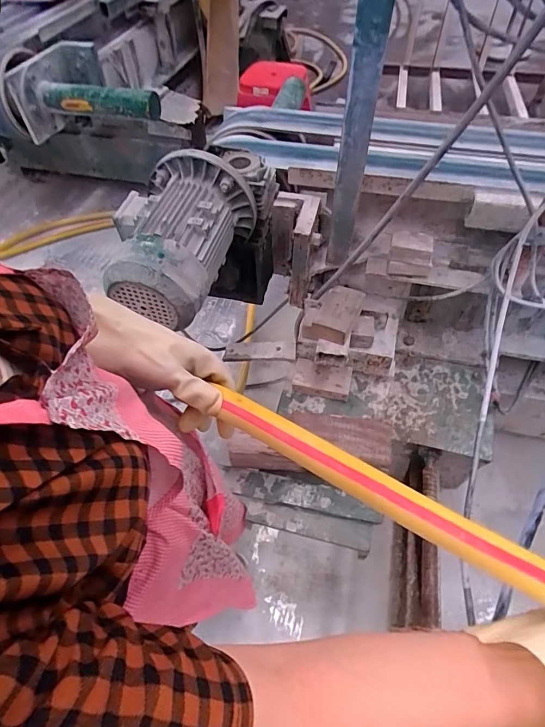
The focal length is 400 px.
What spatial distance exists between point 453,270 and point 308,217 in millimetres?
363

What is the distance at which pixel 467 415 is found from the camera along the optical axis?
100.0 cm

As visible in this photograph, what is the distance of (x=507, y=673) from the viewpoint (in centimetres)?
26.2

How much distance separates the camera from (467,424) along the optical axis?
38.95 inches

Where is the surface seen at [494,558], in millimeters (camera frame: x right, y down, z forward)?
(164, 144, 298)

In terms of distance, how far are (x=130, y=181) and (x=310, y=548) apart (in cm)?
188.8

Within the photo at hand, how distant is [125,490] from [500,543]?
276mm

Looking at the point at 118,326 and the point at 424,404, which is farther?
the point at 424,404

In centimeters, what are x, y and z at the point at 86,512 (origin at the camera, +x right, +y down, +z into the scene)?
(-10.7, 8.6, 23.2)

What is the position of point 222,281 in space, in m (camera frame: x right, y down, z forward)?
(-0.118, -0.194, 0.958)

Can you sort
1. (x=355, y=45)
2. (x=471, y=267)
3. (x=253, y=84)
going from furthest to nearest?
1. (x=253, y=84)
2. (x=471, y=267)
3. (x=355, y=45)

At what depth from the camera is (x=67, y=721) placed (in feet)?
0.505

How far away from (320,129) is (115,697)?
1.195 metres

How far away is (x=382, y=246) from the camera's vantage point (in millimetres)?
1037

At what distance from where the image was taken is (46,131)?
1438 mm

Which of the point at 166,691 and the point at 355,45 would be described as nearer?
the point at 166,691

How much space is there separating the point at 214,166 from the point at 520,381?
100.7cm

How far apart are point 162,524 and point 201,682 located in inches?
7.71

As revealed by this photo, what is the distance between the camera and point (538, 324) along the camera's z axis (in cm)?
104.3

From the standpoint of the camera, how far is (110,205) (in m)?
2.085

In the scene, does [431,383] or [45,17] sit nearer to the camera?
[431,383]

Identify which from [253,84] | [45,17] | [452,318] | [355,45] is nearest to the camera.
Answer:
[355,45]

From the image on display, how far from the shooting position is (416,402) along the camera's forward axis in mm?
1025
